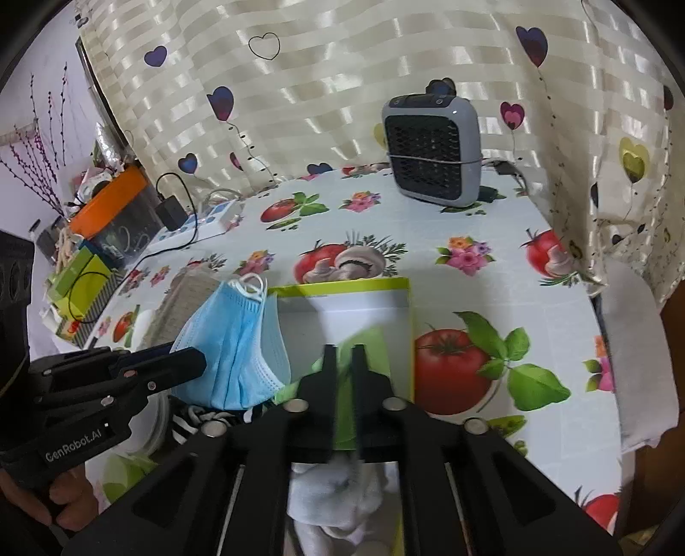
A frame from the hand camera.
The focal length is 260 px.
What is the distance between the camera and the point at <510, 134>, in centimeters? 30.8 cm.
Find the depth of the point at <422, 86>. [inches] 11.5 in.
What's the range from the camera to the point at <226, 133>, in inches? 15.4 in.
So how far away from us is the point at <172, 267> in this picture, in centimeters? 40.6 cm.
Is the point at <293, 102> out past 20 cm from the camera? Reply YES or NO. YES.
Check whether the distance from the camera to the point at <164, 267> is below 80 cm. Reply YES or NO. YES.
